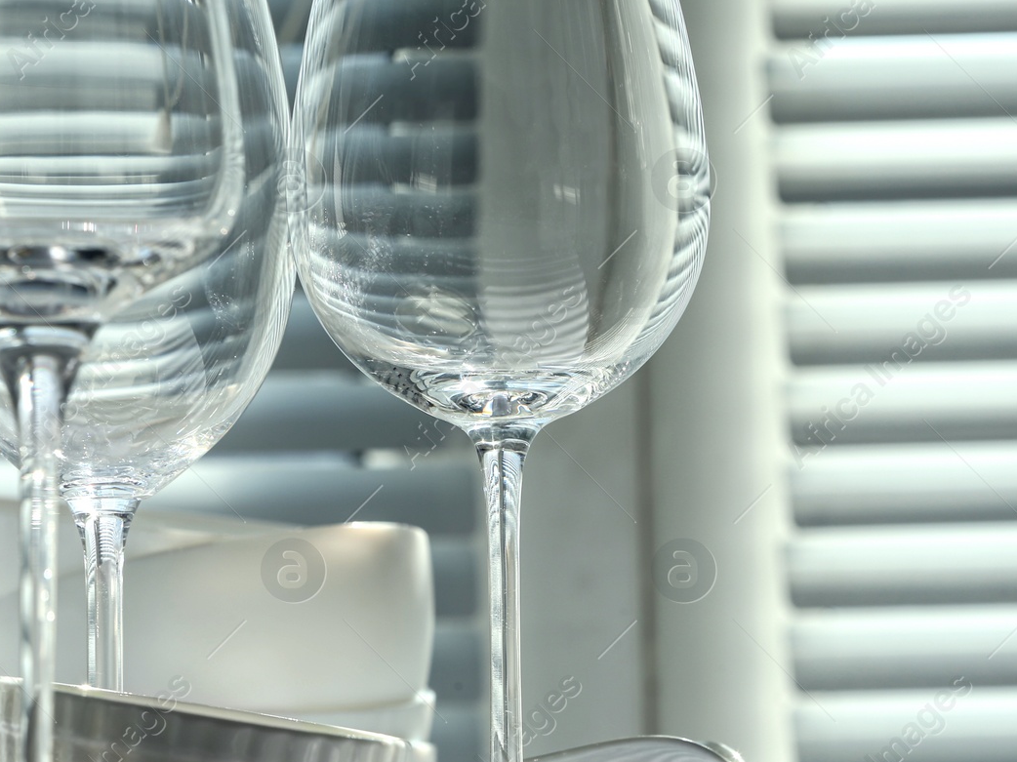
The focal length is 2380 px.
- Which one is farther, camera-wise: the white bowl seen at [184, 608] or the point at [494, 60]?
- the white bowl seen at [184, 608]
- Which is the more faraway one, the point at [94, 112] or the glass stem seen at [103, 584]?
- the glass stem seen at [103, 584]
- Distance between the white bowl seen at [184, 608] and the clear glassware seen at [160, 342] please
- 116 millimeters
